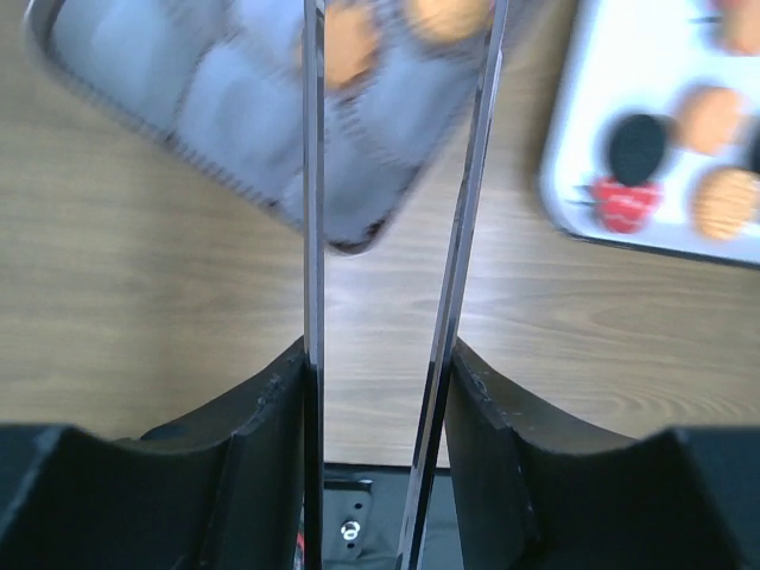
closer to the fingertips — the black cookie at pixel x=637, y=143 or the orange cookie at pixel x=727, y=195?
the black cookie
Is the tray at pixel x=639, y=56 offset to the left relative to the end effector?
no
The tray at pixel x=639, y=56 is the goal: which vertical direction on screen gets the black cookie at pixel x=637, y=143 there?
up
